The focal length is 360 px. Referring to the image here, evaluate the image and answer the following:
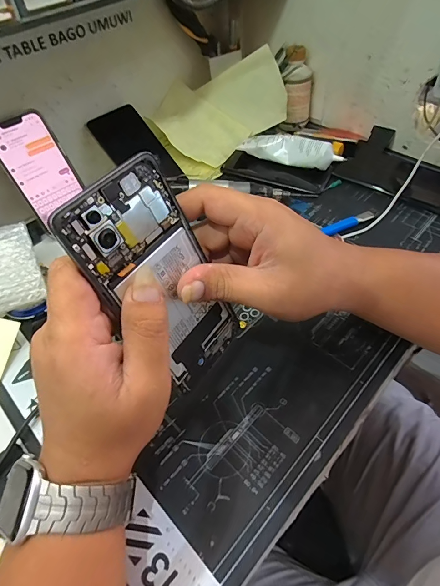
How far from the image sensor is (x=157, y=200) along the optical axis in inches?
8.70

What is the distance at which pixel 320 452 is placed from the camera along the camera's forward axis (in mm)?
295

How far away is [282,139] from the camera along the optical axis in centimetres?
50.5

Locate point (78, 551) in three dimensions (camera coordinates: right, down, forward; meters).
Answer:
(-0.075, 0.136, 0.204)

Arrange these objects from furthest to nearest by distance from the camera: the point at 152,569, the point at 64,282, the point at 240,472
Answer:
the point at 240,472, the point at 152,569, the point at 64,282

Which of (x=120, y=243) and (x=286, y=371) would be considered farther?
(x=286, y=371)

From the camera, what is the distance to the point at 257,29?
60.7 centimetres

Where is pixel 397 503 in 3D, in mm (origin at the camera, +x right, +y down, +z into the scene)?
(235, 275, 491)

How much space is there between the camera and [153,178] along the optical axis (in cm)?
21.5

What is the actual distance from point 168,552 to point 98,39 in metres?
0.554

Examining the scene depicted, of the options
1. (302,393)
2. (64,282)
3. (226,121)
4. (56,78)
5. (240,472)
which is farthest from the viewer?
(226,121)

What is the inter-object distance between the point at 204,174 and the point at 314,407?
15.00 inches

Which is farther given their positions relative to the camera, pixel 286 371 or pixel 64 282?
pixel 286 371

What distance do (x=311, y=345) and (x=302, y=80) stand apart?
427mm

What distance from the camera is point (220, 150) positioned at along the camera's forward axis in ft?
1.855

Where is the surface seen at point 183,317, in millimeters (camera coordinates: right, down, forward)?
(-25, 16, 253)

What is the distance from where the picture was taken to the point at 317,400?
0.321m

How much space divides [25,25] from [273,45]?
0.488 metres

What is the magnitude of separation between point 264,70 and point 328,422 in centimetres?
47.9

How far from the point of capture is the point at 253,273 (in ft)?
0.801

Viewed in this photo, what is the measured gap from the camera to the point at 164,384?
0.210 m

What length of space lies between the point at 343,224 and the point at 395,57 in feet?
0.799
